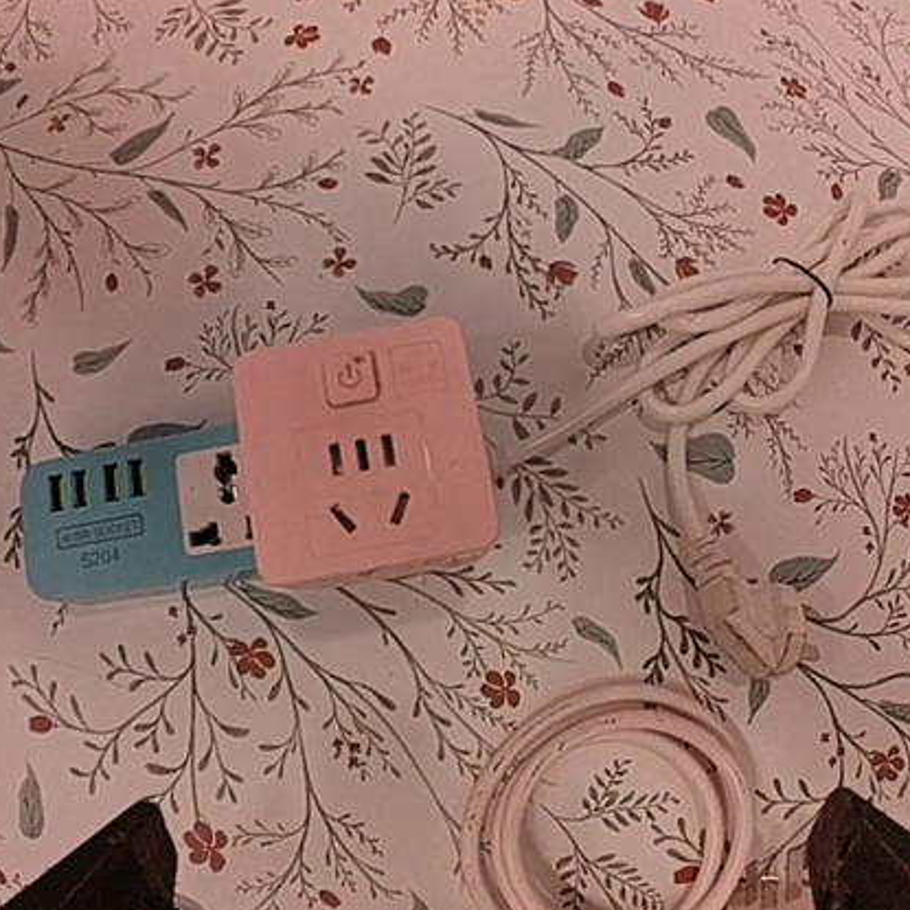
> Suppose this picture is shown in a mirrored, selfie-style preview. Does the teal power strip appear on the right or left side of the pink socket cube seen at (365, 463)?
right
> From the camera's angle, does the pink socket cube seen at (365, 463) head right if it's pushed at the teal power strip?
no
